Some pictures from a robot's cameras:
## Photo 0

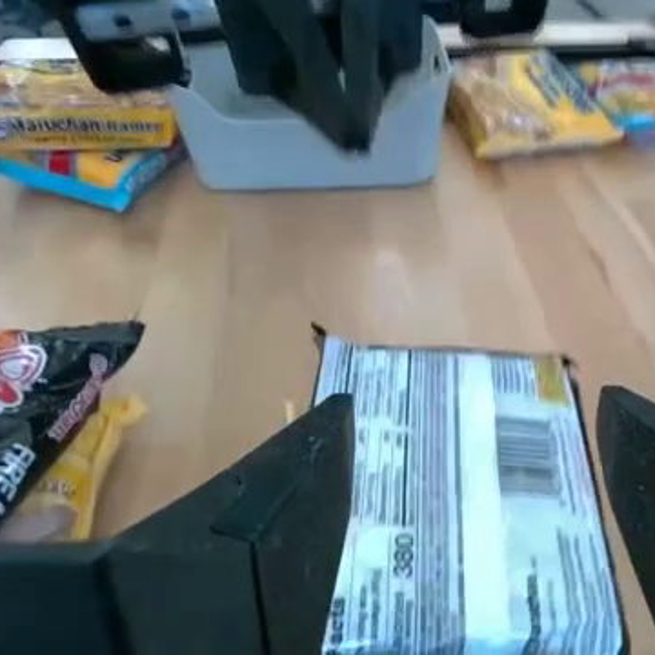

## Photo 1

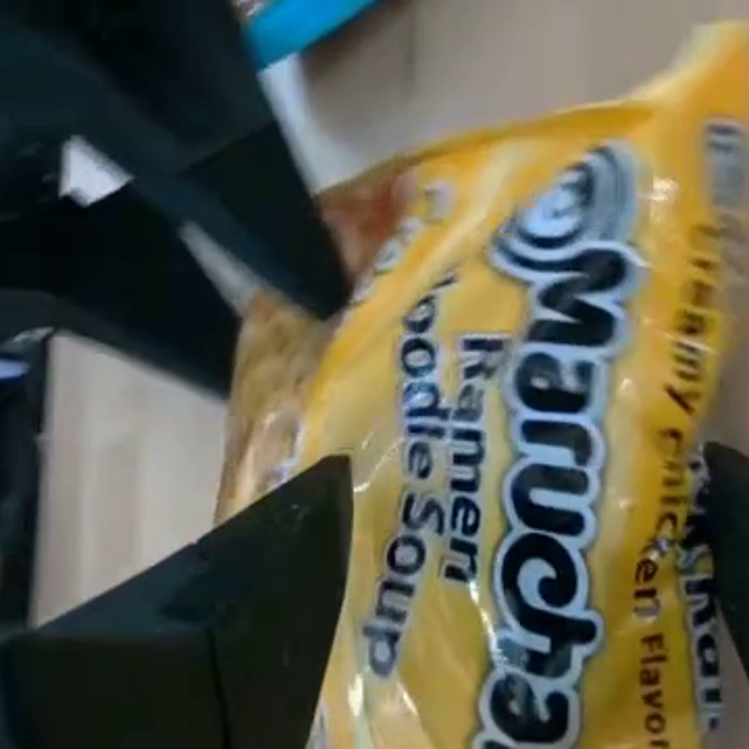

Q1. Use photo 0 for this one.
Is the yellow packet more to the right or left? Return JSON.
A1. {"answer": "left"}

